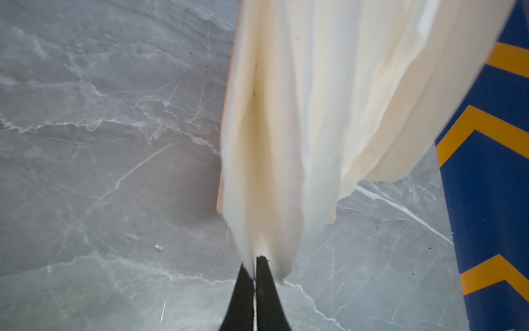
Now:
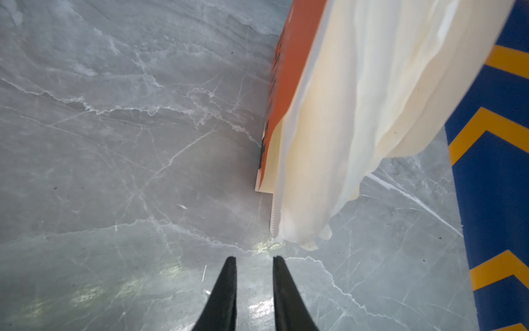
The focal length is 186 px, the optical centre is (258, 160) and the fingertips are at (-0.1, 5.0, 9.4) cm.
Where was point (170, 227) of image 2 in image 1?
[119, 262]
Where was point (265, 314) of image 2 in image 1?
out of view
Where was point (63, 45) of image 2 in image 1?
out of view
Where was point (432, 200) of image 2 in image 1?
[420, 208]
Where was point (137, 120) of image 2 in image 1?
[74, 137]
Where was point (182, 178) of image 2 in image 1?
[132, 203]
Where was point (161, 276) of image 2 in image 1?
[108, 321]
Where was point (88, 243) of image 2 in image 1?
[14, 290]
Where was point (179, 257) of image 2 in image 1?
[132, 297]
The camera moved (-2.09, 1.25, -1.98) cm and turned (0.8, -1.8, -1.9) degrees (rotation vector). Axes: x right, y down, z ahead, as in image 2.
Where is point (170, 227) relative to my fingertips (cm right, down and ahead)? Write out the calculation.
In image 1: (119, 262)
Lens distortion: small
Corrected for the turn = (119, 262) rotated by (-0.8, 1.8, 1.9) degrees = (124, 259)
Shift in x = 124 - 170 = -46 px
Pixels from centre = 124 - 258 = -134 px
Depth = (focal length * move right - pixels from centre * move ahead) / shift = (186 * (-2.09) - (-134) * (-1.98)) / (-46) = (-388.74 - 265.32) / (-46) = -654.06 / (-46) = 14.2 cm
Right of the camera ~ -6.7 cm
Down from the camera ~ 4.8 cm
From the fingertips = (right, down, depth) - fingertips = (-6.7, 4.8, 14.2) - (-0.1, 5.0, 9.4) = (-6.6, -0.2, 4.8) cm
Between the fingers? no
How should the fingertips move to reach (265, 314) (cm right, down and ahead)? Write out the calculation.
In image 1: out of view, so can't triangulate
Depth ~ 15.3 cm
Right of the camera ~ 0.6 cm
Down from the camera ~ 11.9 cm
From the fingertips = (right, down, depth) - fingertips = (0.6, 11.9, 15.3) - (-0.1, 5.0, 9.4) = (0.7, 6.9, 5.9) cm
Between the fingers? no
